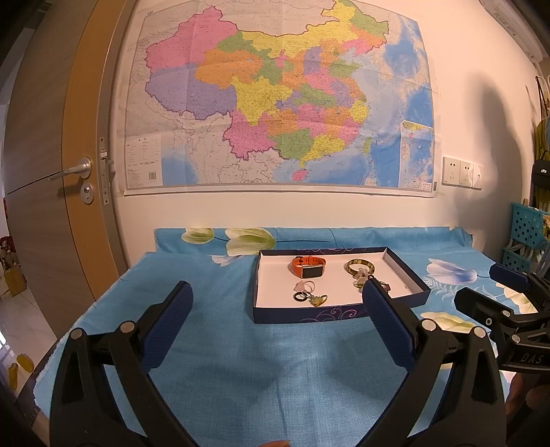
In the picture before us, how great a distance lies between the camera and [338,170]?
0.495 meters

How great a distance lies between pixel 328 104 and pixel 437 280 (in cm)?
47.3

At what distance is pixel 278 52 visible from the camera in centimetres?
40.1

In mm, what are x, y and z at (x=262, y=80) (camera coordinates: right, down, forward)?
(-35, -338, 427)

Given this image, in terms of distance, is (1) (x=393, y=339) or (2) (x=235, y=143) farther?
(2) (x=235, y=143)

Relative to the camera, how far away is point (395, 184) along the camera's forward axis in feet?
1.659

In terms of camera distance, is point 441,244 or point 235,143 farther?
point 441,244

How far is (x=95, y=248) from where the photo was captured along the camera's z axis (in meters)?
0.405

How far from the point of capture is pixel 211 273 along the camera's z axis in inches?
15.67

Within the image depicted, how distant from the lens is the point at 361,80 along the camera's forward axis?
0.421 m

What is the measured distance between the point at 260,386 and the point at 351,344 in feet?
0.430

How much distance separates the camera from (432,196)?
51.5cm

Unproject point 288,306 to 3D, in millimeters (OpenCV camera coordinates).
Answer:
(19, 133, 316)

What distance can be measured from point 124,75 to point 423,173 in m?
0.939

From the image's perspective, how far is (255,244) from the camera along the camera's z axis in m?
0.521

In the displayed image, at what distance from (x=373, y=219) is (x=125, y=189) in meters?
0.717

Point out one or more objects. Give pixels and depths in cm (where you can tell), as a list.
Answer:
- green bangle (360,266)
- orange watch (308,266): 38.6 cm
- door (52,172)
- table (223,361): 20.8 cm
- dark blue tray (309,315): 27.5 cm
- large map (275,96): 43.9 cm

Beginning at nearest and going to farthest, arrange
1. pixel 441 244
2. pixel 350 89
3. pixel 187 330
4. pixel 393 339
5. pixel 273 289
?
1. pixel 393 339
2. pixel 187 330
3. pixel 273 289
4. pixel 350 89
5. pixel 441 244
